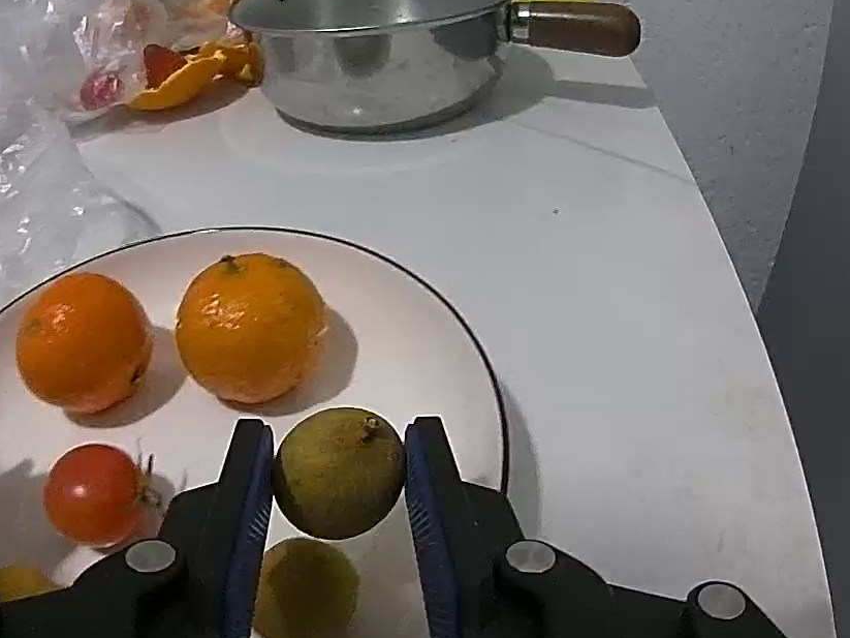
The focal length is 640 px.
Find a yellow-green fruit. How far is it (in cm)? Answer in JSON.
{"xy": [337, 481], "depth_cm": 10.8}
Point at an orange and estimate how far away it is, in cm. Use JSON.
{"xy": [251, 323], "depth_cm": 16.9}
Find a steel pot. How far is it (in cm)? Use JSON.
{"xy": [383, 48], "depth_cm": 29.3}
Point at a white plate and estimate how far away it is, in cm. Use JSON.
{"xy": [400, 356], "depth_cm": 18.4}
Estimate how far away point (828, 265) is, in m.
0.360
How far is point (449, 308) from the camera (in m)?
0.175
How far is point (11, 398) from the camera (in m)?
0.194
